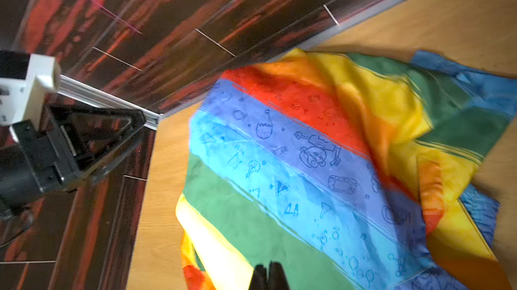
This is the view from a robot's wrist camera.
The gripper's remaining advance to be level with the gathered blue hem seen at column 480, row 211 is 0.13 meters.
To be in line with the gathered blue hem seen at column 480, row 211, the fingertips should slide 0.23 meters to the right.
